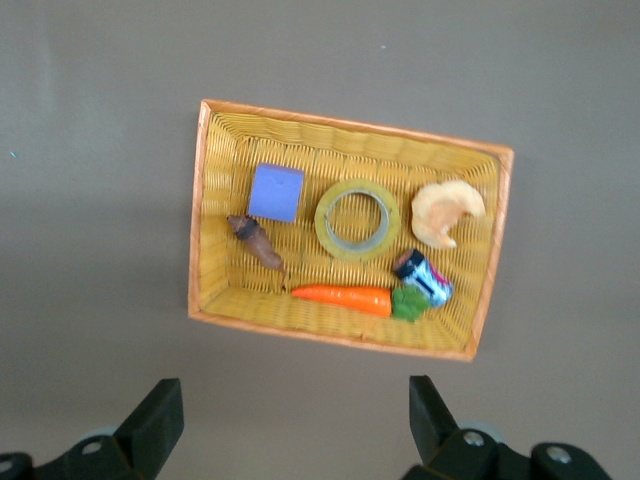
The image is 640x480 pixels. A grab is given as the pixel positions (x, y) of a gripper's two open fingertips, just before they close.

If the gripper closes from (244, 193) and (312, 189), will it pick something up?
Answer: Yes

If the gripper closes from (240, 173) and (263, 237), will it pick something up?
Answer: No

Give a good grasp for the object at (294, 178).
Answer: [[247, 187], [308, 199]]

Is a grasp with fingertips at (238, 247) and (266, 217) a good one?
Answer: No

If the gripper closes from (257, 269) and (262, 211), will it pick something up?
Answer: No

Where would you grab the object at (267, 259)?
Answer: [[247, 256], [279, 238]]

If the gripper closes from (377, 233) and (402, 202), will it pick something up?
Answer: No

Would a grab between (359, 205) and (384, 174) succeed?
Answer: Yes

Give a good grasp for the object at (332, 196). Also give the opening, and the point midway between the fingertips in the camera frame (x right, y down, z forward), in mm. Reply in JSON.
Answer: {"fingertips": [[369, 207], [392, 186]], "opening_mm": 42, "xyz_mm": [80, -61, 528]}

